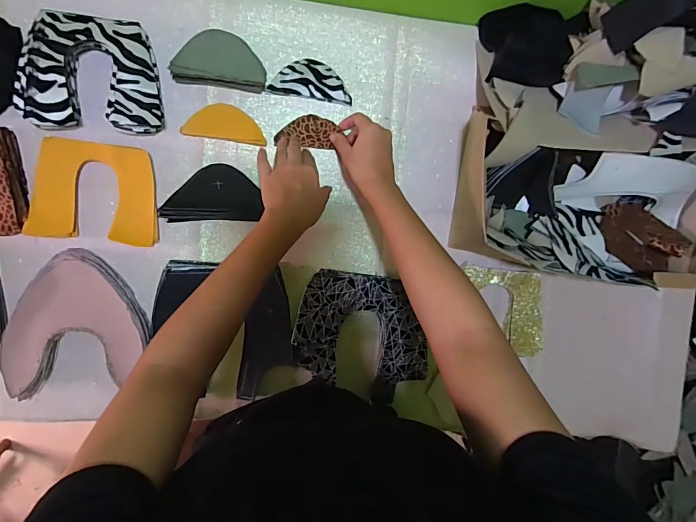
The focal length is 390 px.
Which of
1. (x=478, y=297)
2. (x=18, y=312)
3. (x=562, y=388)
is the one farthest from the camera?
(x=562, y=388)

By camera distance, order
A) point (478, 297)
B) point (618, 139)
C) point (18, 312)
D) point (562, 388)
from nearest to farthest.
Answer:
point (478, 297) → point (18, 312) → point (618, 139) → point (562, 388)

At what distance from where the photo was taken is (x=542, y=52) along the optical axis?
1.788ft

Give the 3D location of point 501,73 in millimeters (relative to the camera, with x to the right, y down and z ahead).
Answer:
(206, -256, 551)

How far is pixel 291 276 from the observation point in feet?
1.803

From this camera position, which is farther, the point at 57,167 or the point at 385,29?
the point at 385,29

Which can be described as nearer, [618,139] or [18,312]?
[18,312]

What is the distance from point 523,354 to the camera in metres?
0.621

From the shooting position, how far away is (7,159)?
46.3 cm

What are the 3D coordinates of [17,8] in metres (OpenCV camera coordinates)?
(-0.431, -0.328, 0.482)

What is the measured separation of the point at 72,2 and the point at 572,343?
0.894 metres

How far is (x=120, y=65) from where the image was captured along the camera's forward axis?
0.457 meters

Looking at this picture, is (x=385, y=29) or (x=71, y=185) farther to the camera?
(x=385, y=29)

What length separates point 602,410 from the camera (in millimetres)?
657

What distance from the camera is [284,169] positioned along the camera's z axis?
1.534 ft

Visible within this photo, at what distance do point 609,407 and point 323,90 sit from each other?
0.673m

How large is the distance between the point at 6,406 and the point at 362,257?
0.530 m

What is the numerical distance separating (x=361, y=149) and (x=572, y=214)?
0.334 metres

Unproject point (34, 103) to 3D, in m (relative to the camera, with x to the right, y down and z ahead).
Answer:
(-0.377, -0.189, 0.443)

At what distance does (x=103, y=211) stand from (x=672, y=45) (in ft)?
2.397

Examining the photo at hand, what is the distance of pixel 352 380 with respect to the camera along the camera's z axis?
574mm

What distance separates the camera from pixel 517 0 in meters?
0.539

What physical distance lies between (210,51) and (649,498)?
3.723ft
